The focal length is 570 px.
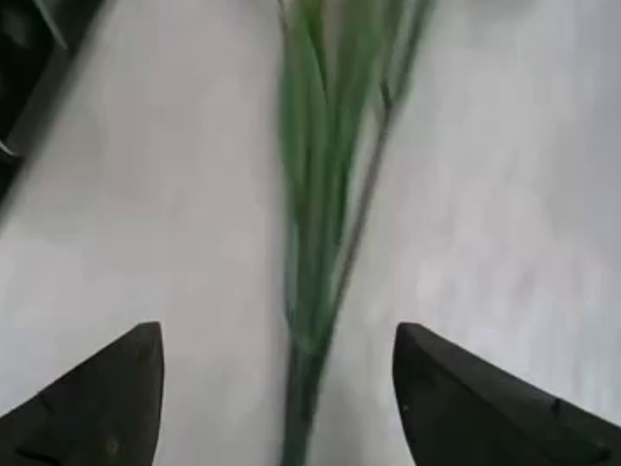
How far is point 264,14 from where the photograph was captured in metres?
0.195

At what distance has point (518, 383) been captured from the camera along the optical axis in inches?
3.33

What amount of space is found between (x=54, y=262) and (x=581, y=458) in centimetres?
13.6

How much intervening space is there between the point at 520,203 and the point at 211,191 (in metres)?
0.086

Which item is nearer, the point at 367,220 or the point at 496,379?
the point at 496,379

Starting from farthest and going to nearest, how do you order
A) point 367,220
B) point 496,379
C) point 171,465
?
point 367,220, point 171,465, point 496,379

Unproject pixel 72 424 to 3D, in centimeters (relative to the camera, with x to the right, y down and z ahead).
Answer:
(-2.8, 2.2, 6.1)

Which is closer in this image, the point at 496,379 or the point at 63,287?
the point at 496,379

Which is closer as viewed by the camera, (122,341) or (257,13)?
(122,341)

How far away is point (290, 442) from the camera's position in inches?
5.25

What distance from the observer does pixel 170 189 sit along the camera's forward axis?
0.164 meters

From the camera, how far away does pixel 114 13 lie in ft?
0.642

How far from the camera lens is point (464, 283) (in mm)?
153

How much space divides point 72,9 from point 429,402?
0.174 meters

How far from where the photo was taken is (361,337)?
0.146 meters

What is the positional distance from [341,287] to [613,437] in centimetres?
8.7

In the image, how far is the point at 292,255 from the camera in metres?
0.155

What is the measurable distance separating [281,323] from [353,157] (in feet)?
0.179

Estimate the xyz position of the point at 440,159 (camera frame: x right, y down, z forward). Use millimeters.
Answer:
(36, -21, 170)

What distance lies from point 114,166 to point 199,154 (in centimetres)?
2.7

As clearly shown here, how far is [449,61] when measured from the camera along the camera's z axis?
0.614 ft

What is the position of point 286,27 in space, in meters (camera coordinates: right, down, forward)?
(-0.009, -0.069, 0.192)

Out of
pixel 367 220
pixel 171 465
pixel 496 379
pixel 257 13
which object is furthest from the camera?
pixel 257 13
